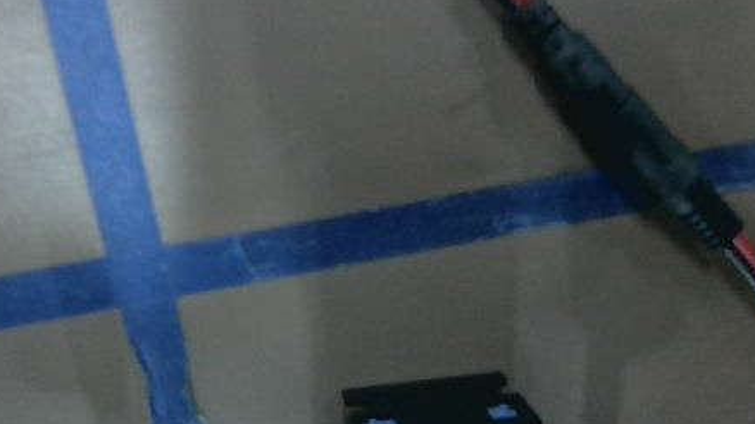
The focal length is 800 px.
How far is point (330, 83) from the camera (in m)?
0.14
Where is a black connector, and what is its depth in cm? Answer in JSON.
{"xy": [642, 157], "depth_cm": 14.0}
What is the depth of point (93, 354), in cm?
14.6
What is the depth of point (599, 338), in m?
0.16
